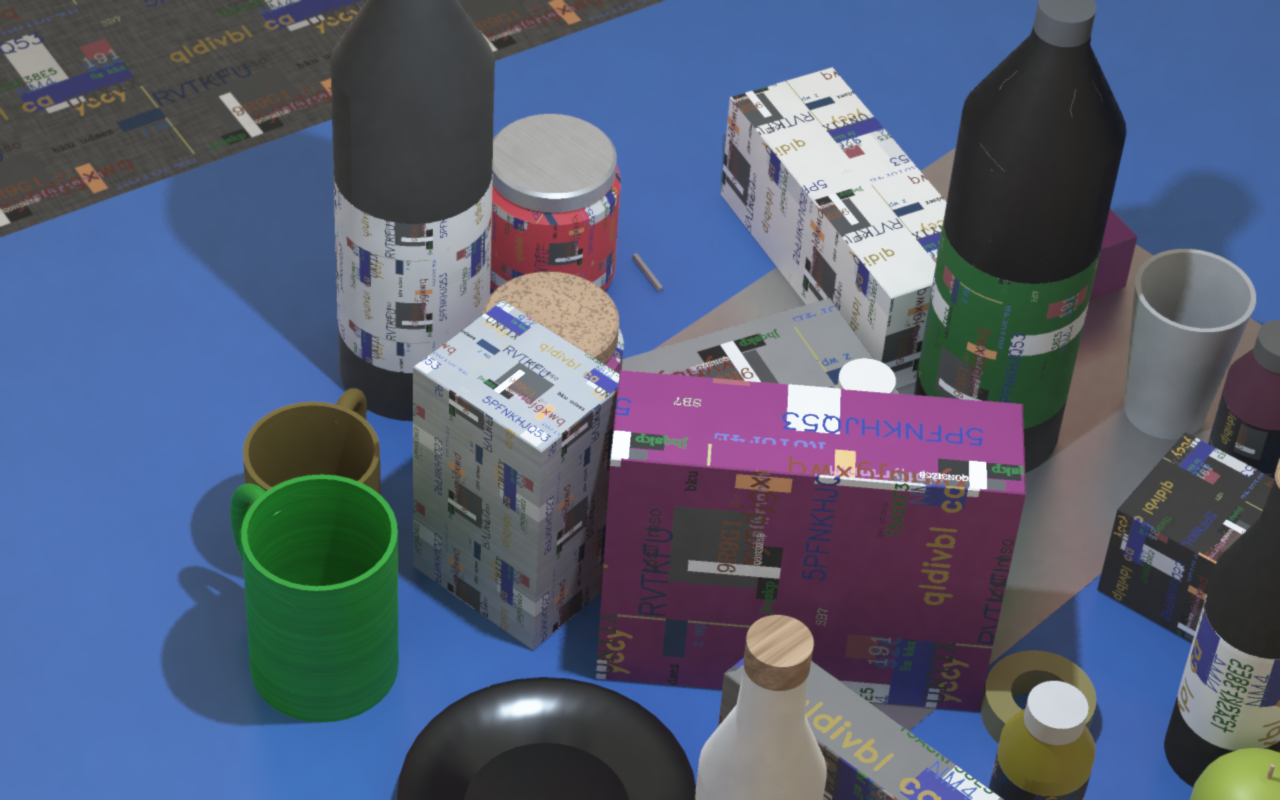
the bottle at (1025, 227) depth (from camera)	5 ft
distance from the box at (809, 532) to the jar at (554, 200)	1 ft
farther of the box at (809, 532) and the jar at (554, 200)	the jar
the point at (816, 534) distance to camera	5 ft
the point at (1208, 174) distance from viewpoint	6 ft
